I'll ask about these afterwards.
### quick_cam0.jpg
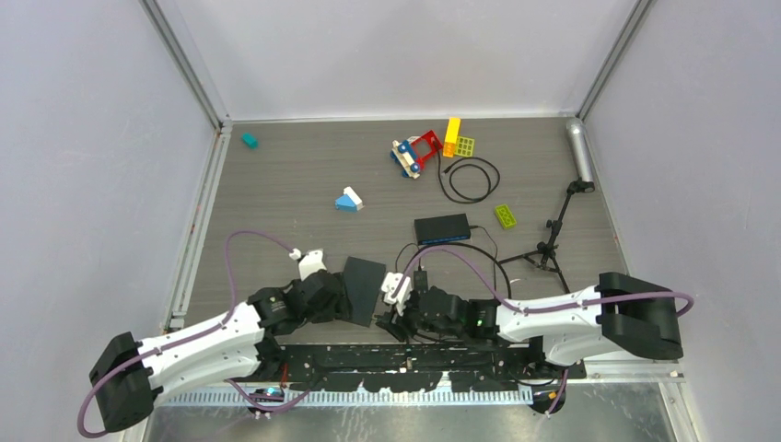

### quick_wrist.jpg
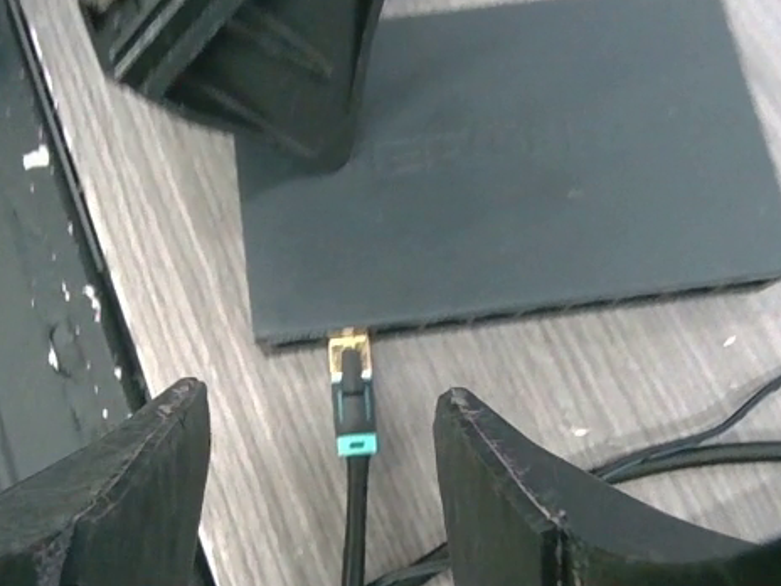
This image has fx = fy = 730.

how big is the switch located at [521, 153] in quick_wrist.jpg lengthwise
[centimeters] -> 15.5 cm.
